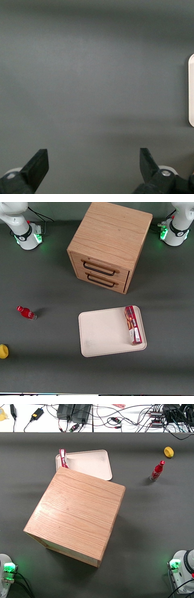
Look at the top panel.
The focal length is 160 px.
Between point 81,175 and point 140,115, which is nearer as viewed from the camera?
point 140,115

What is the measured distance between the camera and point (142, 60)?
536 millimetres

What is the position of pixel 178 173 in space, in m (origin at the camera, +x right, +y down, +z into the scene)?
(0.305, 0.287, 0.570)

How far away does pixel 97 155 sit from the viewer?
58.1 centimetres

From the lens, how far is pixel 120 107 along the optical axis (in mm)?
557

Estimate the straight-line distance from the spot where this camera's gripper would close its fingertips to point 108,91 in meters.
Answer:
0.399

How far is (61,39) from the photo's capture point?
0.544 meters

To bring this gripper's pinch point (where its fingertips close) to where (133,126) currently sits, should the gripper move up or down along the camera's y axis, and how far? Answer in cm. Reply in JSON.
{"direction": "down", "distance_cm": 5.2}

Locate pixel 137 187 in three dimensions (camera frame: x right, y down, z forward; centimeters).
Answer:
(15.4, 34.4, 58.5)

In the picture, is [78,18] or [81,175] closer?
[78,18]

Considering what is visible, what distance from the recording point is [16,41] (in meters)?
0.553

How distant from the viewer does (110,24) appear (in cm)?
53.0

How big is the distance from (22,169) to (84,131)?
0.463m

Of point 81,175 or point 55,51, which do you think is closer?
point 55,51

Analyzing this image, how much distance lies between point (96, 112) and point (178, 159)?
1.153 feet

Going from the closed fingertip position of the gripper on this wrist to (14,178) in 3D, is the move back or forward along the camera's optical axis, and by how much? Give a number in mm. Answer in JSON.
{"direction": "back", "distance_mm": 60}

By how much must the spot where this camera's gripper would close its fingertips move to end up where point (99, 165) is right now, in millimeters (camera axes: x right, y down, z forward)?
(16, 203, 421)

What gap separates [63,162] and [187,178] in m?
0.472

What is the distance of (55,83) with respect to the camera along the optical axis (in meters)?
0.561

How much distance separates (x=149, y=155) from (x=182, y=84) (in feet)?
1.616

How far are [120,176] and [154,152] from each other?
0.156 meters

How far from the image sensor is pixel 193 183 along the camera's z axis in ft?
0.288

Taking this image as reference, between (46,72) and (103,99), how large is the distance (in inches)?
8.64

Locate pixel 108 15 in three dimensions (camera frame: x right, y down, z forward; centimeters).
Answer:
(3.9, -27.5, 52.7)

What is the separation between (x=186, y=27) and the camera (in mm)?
517
